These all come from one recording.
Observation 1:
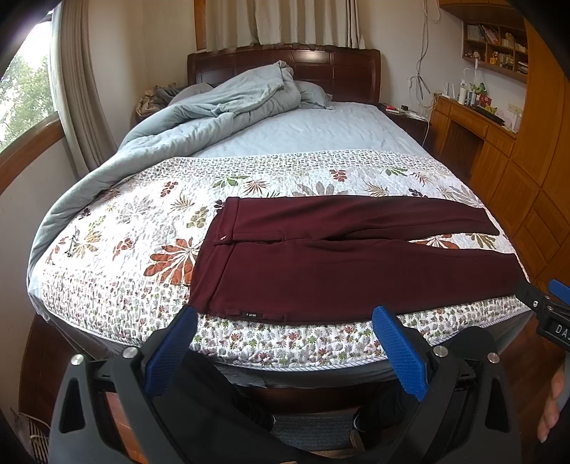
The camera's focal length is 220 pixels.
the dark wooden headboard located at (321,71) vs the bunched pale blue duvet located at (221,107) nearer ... The bunched pale blue duvet.
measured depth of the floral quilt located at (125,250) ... 18 inches.
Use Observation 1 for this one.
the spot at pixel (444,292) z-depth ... 14 inches.
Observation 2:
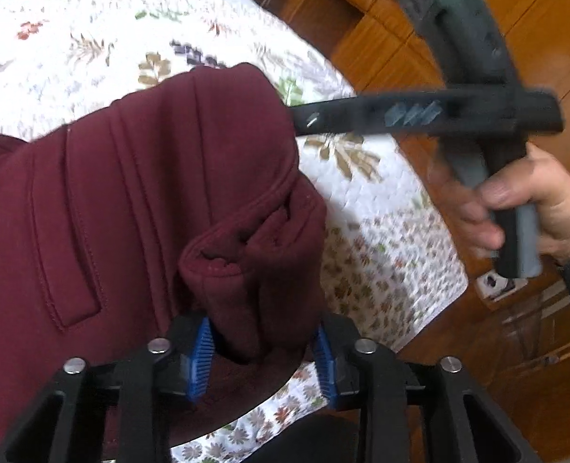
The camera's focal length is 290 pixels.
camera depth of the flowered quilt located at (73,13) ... 11 inches.
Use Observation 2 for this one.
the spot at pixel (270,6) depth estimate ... 69 inches.
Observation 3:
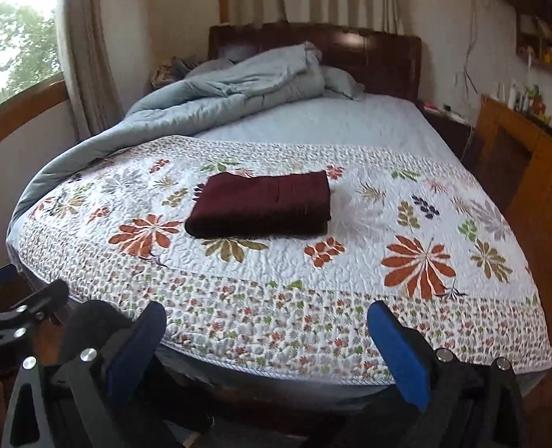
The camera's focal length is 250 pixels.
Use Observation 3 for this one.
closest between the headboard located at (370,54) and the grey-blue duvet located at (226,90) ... The grey-blue duvet.
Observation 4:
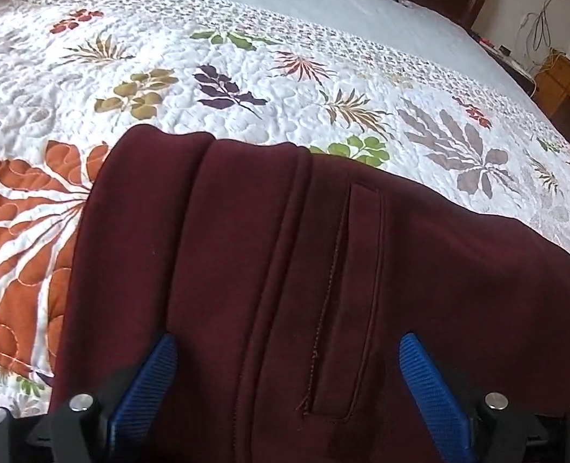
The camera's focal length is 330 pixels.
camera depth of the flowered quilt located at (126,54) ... 11 inches.
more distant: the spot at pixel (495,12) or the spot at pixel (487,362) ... The spot at pixel (495,12).
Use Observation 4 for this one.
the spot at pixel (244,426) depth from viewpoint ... 4 inches.
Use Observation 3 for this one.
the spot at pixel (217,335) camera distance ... 13 inches.
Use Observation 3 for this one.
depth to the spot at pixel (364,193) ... 22 inches.
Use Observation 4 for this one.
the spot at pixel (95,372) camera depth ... 4 inches.
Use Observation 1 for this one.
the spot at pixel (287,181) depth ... 27 inches.
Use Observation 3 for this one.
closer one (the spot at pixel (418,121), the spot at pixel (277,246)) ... The spot at pixel (277,246).
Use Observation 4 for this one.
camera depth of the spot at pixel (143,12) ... 15 inches.
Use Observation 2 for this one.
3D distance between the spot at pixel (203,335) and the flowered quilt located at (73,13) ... 21 inches.
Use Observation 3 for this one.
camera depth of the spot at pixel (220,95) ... 46 inches.
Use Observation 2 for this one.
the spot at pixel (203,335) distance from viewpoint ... 3 inches.
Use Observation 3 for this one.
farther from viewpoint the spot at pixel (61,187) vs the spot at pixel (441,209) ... The spot at pixel (61,187).
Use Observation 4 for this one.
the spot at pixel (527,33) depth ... 57 inches.
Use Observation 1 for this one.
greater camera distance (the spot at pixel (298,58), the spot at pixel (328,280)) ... The spot at pixel (298,58).
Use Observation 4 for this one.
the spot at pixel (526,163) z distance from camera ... 15 inches.
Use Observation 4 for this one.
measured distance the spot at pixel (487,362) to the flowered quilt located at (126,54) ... 15 inches.
